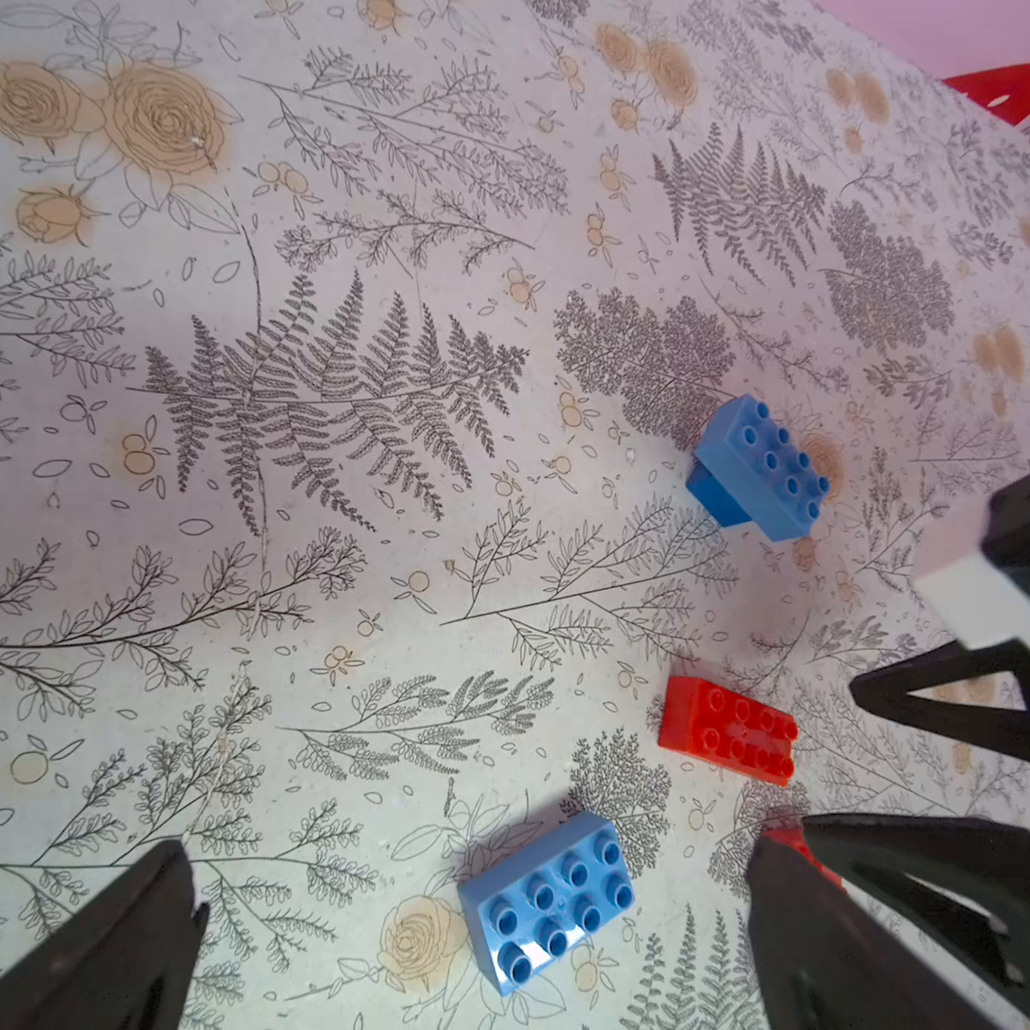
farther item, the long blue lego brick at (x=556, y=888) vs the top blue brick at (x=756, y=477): top blue brick
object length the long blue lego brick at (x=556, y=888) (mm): 64
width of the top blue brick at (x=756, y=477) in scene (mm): 69
